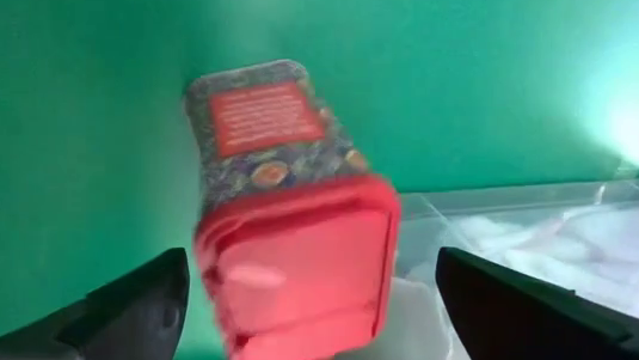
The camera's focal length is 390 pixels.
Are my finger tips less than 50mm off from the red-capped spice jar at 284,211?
Yes.

